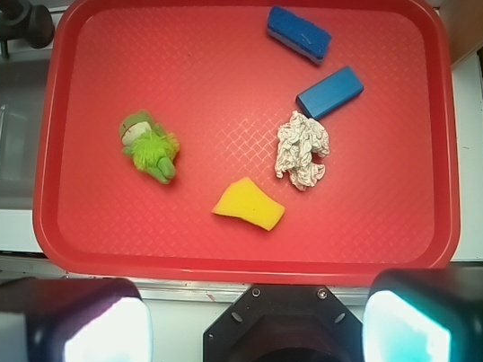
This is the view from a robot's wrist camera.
**Question:** How long is the green animal at (149,145) in reality, in centimetres?
**Answer:** 6.5 cm.

**Question:** Jaw opening for the green animal at (149,145), in centimetres?
**Answer:** 4.2 cm.

